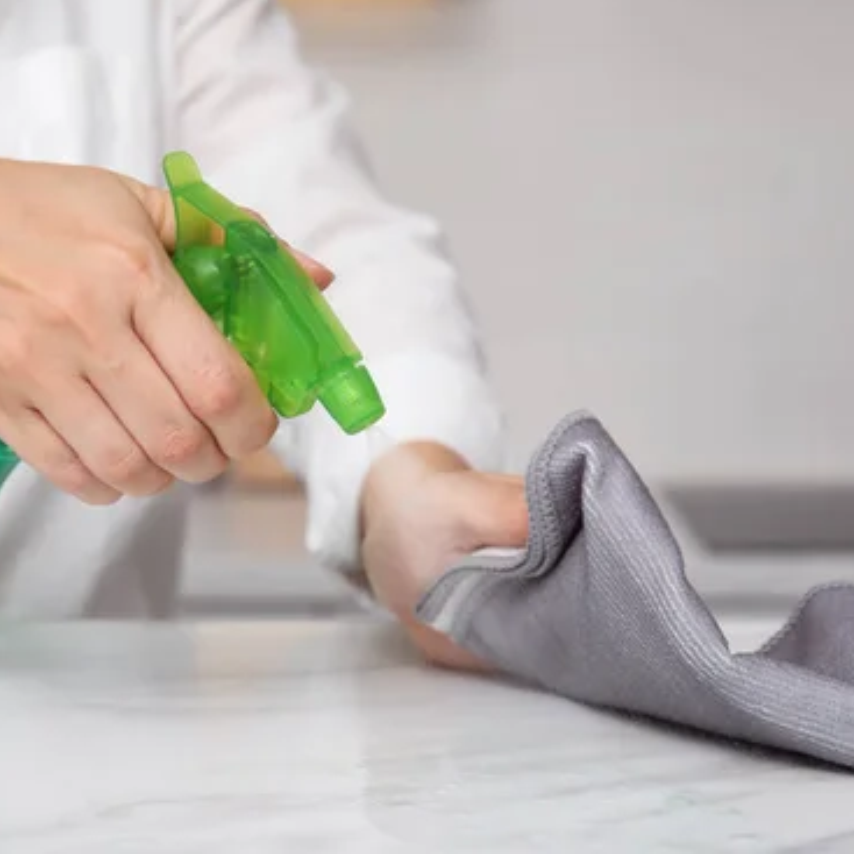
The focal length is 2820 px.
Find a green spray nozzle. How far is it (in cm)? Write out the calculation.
Pixel: (266, 305)
Endpoints: (166, 157), (361, 429)
Span in the image = √((361 - 166)² + (429 - 157)²) = 335 px
Real span ≈ 11.2 cm
Distance from the camera = focal length × real span / span in the image = 2820 × 11.2 / 335 = 94.3 cm
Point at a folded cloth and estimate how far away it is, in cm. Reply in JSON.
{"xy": [664, 627], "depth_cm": 97.5}
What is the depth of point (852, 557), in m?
2.06
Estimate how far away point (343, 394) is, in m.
0.93
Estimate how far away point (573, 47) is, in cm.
239.0
